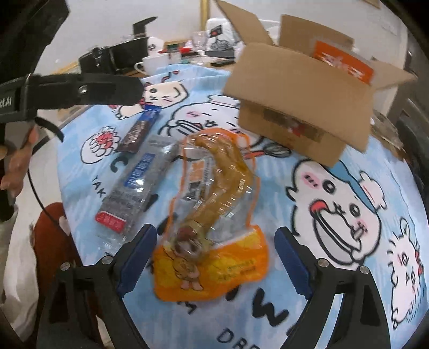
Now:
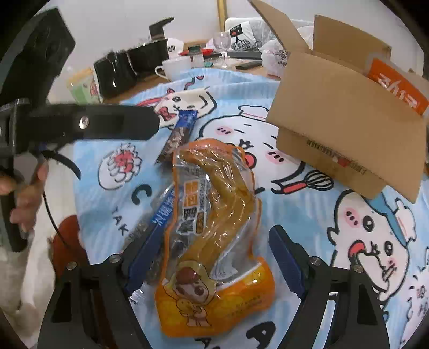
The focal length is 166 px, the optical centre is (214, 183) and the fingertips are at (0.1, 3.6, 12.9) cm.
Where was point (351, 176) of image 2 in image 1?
[308, 145]
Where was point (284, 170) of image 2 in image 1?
[244, 141]
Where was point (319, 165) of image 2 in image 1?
[276, 136]
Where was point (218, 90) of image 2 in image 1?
[190, 82]
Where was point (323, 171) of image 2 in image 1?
[281, 142]
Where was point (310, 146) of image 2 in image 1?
[267, 120]
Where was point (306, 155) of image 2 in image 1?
[264, 129]
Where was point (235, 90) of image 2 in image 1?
[206, 82]
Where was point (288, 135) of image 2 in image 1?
[247, 112]
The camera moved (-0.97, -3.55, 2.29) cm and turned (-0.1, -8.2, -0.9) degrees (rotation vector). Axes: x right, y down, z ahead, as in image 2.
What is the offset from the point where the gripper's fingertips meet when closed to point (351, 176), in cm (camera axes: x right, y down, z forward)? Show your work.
In image 1: (308, 145)
Lens distortion: too large to triangulate
Depth by eye ≈ 12.7 cm
Right of the camera ≈ 14.2 cm
Down from the camera ≈ -0.7 cm
From the fingertips = (right, down, depth) - fingertips = (14.2, -0.7, 12.7) - (0.1, 3.6, 12.9) = (14.1, -4.3, -0.2) cm
Between the fingers? no
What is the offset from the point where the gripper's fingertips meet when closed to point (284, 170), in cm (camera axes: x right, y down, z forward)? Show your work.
In image 1: (244, 141)
Lens distortion: small
With the camera's turn undone = (244, 141) rotated by (0.1, 8.2, 0.9) degrees = (270, 140)
Shift in y = 140 - 170 = -30 px
Pixels from centre = 140 - 183 = -43 px
Depth = (focal length * move down - pixels from centre * move ahead) / shift = (166 * (-3.55) - (-43) * 2.29) / (-30) = (-589.3 - (-98.47)) / (-30) = -490.83 / (-30) = 16.4 cm
Right of the camera ≈ 7.4 cm
Down from the camera ≈ -1.4 cm
From the fingertips = (right, down, depth) - fingertips = (7.4, -1.4, 16.4) - (0.1, 3.6, 12.9) = (7.3, -5.0, 3.5) cm
Between the fingers? no
